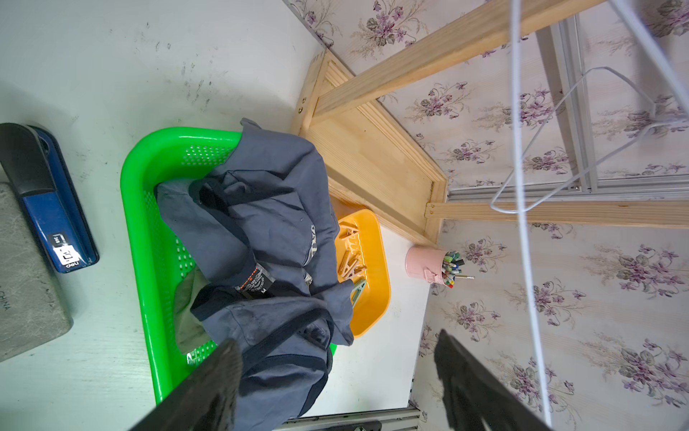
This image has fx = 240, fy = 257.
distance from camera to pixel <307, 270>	40.3 cm
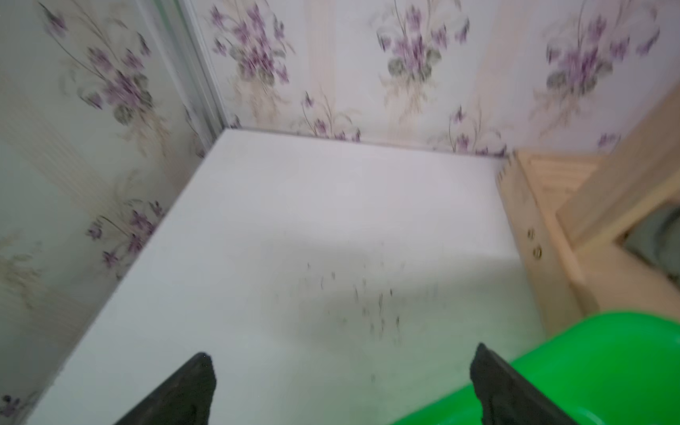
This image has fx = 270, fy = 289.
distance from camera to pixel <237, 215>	34.6 cm
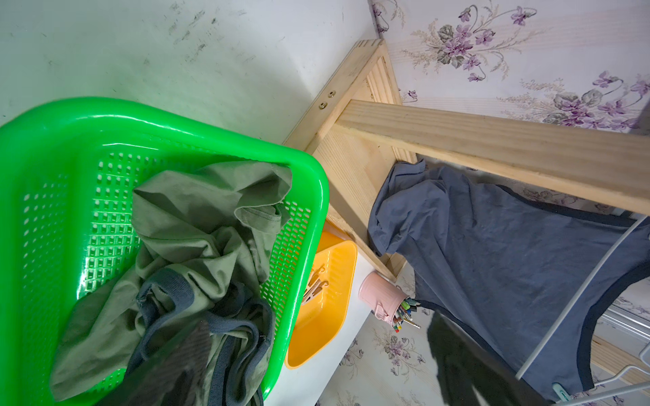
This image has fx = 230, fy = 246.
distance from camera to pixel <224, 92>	26.3 cm
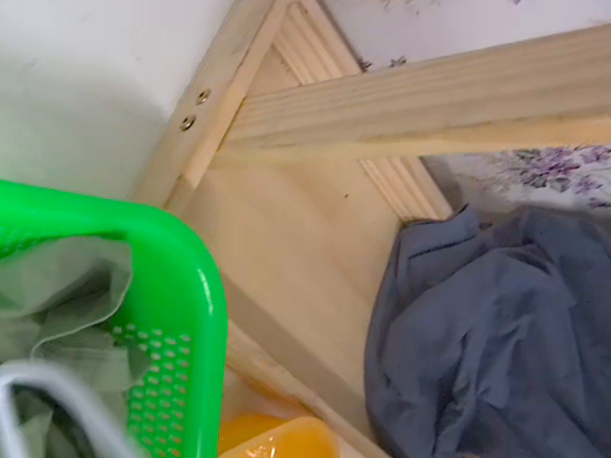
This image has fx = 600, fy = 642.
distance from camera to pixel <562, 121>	26.5 cm
